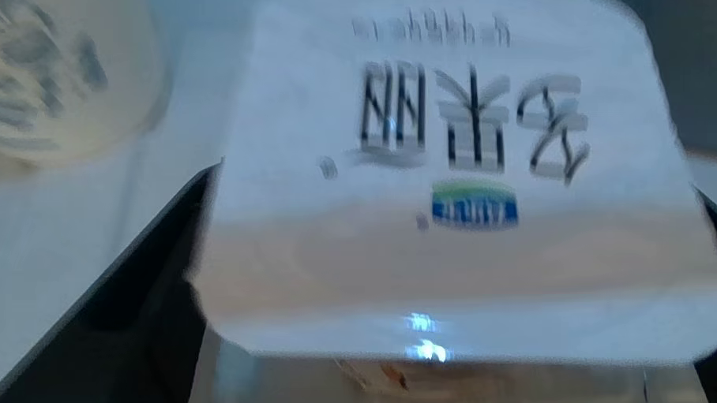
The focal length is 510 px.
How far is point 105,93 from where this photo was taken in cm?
13.1

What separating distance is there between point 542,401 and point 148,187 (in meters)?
0.111

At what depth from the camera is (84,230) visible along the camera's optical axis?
0.134m

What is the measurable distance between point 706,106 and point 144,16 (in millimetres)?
148

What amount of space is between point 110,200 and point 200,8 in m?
0.074

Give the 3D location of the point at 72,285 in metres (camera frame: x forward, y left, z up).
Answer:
(0.127, 0.068, -0.020)

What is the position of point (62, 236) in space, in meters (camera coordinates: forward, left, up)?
(0.133, 0.074, -0.009)

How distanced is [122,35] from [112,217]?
46 mm

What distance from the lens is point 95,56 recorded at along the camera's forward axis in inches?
4.84

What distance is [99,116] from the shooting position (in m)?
0.134

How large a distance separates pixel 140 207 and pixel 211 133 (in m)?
0.028

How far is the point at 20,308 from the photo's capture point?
12.5 cm

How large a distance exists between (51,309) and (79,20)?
0.067 m

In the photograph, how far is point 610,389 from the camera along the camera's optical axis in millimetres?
110

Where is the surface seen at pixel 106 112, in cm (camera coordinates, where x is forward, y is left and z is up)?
(13.5, 6.4, 2.3)

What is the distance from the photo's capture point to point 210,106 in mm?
154

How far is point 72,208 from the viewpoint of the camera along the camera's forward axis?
137mm

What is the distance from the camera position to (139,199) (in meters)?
0.139
